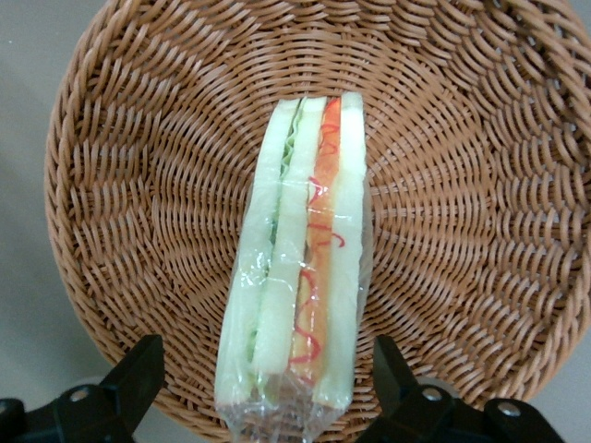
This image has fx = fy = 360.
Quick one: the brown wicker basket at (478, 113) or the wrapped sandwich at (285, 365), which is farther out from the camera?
The brown wicker basket.

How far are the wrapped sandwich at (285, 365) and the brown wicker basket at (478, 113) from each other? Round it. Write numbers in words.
Seventeen centimetres.

